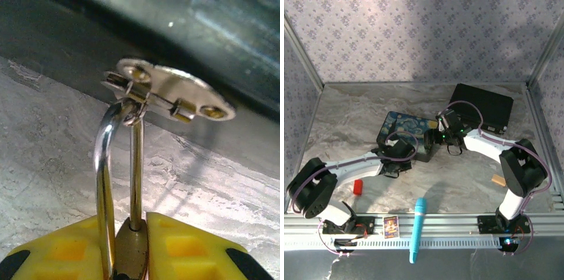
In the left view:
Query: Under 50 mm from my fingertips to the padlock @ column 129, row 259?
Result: Yep.
